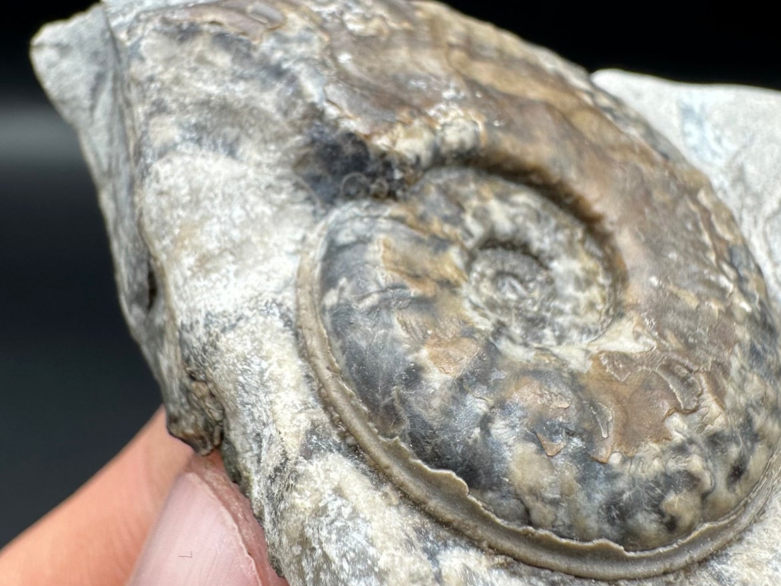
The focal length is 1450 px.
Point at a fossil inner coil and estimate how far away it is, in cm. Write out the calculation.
Location: (531, 302)
Edge pixels: (333, 3), (699, 553)
Span in pixels = √((699 − 333)² + (553 − 3)²) = 661 px
Physical span ≈ 4.3 cm
Distance = focal length × physical span / span in pixels = 1450 × 4.3 / 661 = 9.4 cm
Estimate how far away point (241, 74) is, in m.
0.10
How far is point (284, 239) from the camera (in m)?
0.09
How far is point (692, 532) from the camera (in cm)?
9.3
